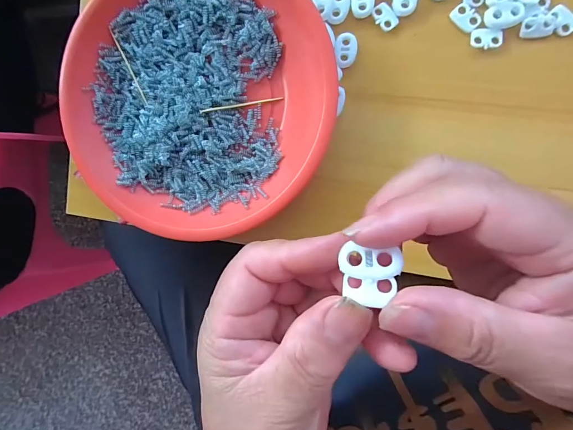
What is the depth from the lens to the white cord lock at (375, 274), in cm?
12.3
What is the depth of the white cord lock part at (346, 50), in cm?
23.4
